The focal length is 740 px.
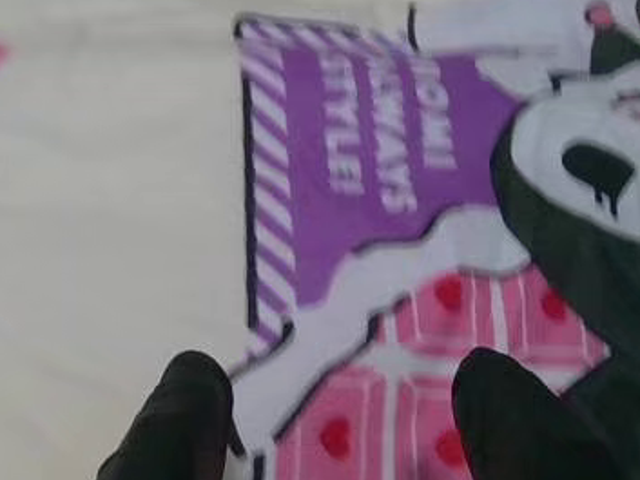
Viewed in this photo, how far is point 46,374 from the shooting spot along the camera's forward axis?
0.160 m

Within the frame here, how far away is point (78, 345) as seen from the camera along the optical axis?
0.165 m

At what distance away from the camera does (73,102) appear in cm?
21.6

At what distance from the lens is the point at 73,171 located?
0.198 m

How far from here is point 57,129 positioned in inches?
8.18

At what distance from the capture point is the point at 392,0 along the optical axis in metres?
0.311

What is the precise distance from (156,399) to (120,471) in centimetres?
1.7

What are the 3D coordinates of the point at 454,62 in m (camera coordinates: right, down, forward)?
(0.040, -0.054, 0.237)

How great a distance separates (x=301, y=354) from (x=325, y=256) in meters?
0.028

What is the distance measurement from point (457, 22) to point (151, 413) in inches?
8.45

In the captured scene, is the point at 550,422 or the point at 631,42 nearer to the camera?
the point at 550,422

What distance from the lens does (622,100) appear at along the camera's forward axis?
0.233 m

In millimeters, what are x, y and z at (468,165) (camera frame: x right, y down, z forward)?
(40, -20, 209)

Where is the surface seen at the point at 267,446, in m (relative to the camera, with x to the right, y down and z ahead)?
(-0.011, 0.045, 0.157)

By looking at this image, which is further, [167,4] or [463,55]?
[167,4]

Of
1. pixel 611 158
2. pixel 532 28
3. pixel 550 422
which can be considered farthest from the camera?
pixel 532 28

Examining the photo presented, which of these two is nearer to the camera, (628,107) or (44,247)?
(44,247)

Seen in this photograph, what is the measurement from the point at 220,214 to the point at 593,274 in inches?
3.76

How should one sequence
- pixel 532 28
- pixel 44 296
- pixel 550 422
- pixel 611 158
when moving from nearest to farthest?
1. pixel 550 422
2. pixel 44 296
3. pixel 611 158
4. pixel 532 28

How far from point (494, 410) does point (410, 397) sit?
0.077 metres

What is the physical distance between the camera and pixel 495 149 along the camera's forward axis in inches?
8.40

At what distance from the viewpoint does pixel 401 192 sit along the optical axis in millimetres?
200

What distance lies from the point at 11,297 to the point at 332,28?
0.451 feet
